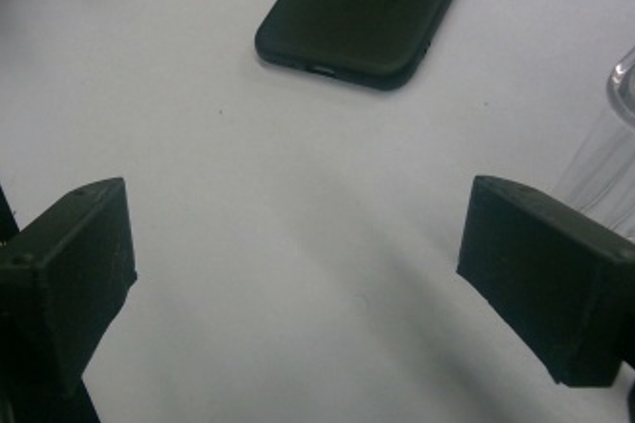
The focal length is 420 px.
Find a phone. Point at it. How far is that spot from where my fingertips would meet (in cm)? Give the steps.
Where the fingertips would meet: pixel (300, 232), depth ≈ 11.2 cm
Phone: pixel (348, 28), depth ≈ 18.1 cm
Forward = object depth − fingertip depth = 18.1 − 11.2 = 6.9 cm
Right of the fingertips ≈ 2.6 cm
Down from the fingertips ≈ -8.5 cm
Total distance = √(forward² + right² + down²) = √(6.9² + 2.6² + (-8.5)²) = 11.3 cm
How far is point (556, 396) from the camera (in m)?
0.115
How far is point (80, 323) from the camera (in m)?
0.074
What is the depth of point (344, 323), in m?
0.141
